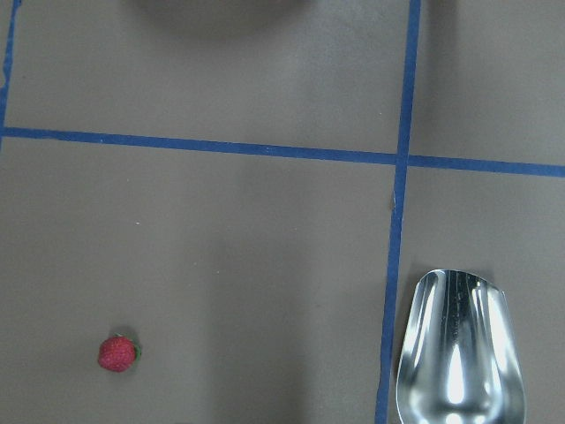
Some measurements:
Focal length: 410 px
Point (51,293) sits 39.5 cm from the camera.
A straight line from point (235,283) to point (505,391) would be 24.5 cm long.
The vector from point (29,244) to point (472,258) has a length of 41.8 cm.
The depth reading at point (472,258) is 35.8 cm.
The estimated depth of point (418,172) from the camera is 36.8 cm.
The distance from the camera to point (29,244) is 40.1 cm.
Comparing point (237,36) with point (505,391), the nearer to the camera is point (505,391).
